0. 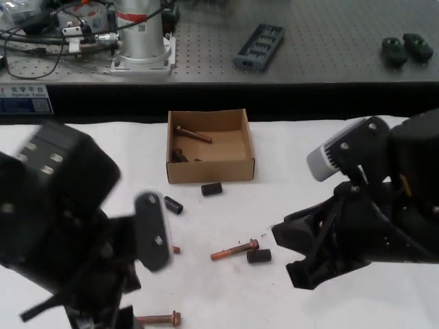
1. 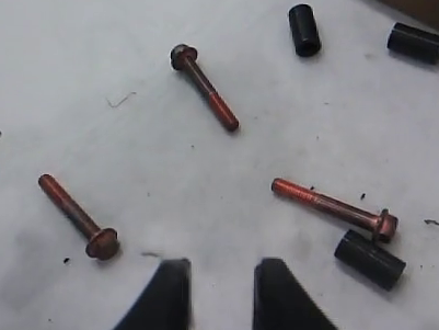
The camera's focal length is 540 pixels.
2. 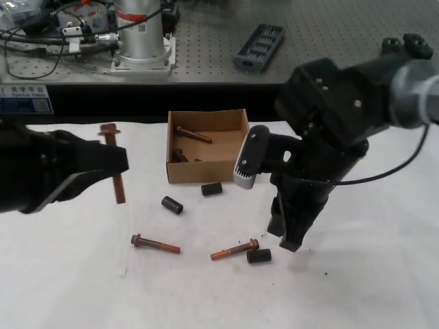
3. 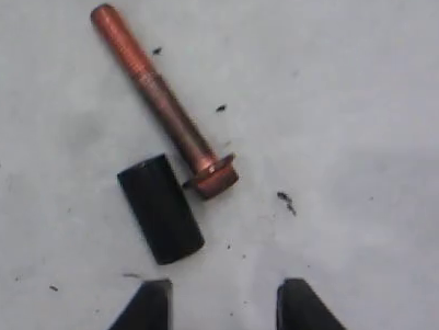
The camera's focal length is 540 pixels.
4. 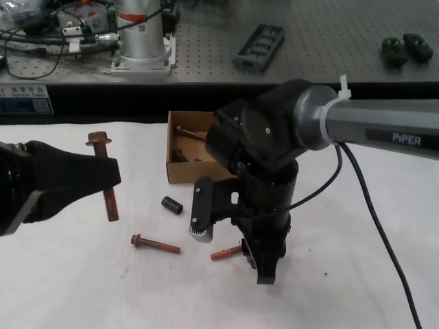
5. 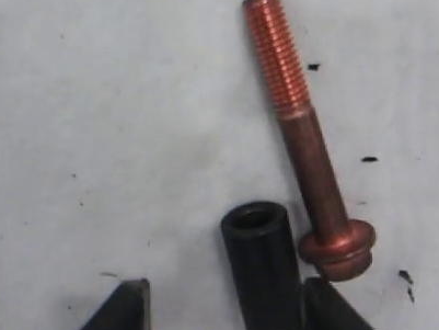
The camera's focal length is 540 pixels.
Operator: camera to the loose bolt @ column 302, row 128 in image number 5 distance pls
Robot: 13.3 centimeters from the camera.
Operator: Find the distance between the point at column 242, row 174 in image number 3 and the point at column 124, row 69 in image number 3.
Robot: Straight line: 5.7 centimeters.
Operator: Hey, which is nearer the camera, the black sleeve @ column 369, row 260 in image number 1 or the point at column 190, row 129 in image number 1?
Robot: The black sleeve @ column 369, row 260 in image number 1 is closest.
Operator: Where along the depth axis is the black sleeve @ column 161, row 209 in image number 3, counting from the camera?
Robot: It's about 17.9 centimeters away.
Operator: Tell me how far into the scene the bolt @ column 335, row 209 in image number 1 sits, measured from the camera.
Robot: Looks like 30.7 centimeters.
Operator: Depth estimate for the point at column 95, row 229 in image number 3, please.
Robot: 19.2 centimeters, roughly.
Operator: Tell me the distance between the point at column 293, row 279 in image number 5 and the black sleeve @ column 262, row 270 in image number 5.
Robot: roughly 1.1 centimeters
